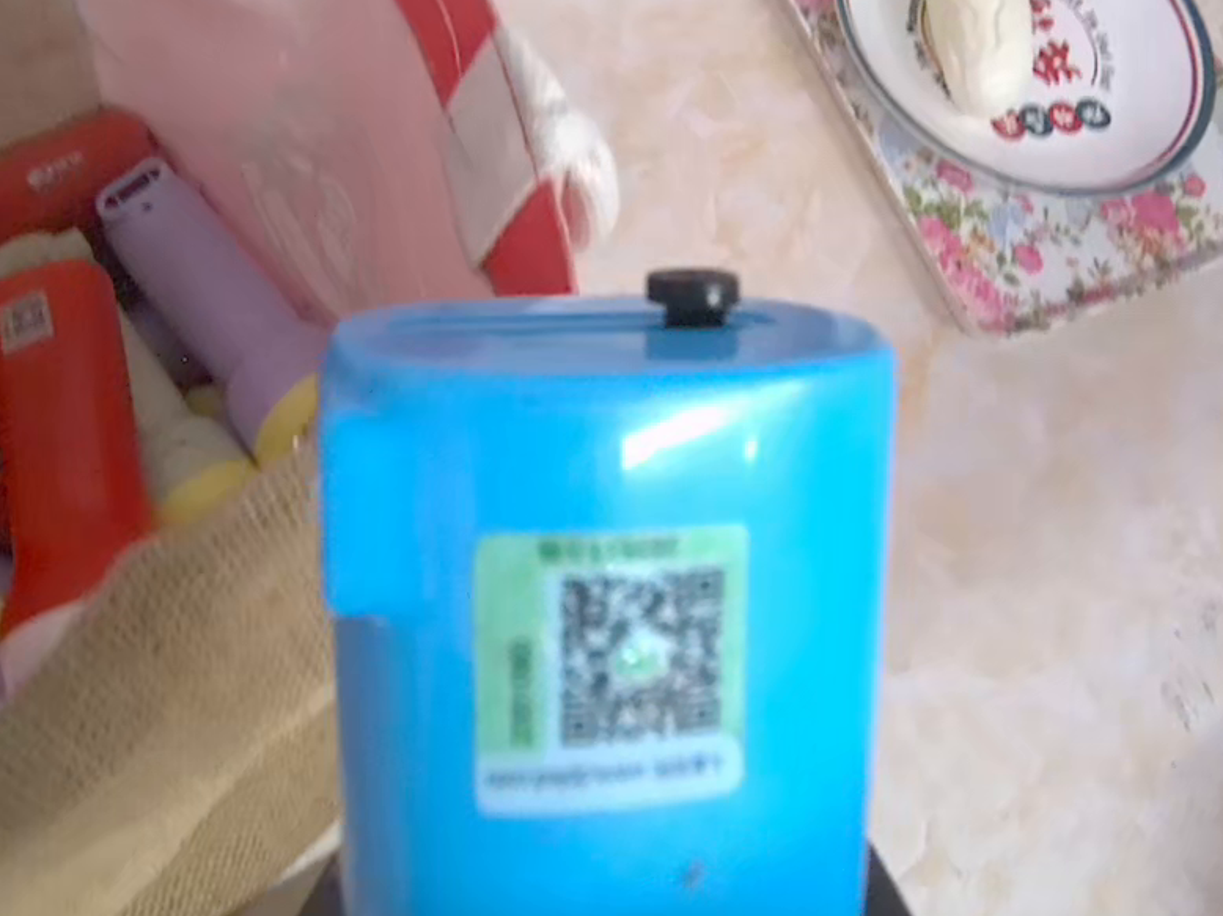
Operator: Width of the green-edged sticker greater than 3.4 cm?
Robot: No.
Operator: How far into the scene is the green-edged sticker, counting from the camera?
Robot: Approx. 6.2 cm.
